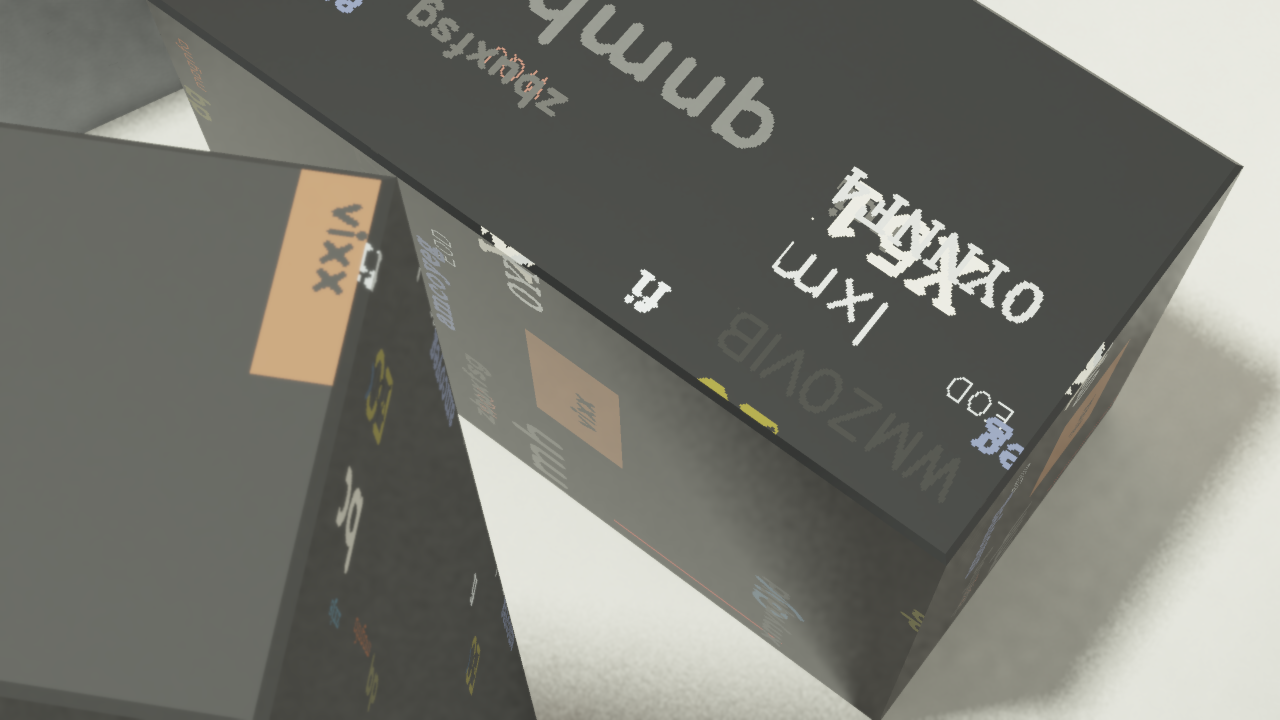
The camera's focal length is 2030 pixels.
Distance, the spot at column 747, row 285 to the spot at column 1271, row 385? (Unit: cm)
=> Approx. 11.8 centimeters
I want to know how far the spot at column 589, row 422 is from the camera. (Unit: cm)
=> Approx. 27.0 centimeters
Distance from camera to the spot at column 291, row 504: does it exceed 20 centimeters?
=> No
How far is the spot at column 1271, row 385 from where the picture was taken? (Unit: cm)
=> Approx. 31.5 centimeters
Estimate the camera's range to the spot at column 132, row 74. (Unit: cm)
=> Approx. 32.8 centimeters
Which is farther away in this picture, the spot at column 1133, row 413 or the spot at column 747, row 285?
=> The spot at column 1133, row 413
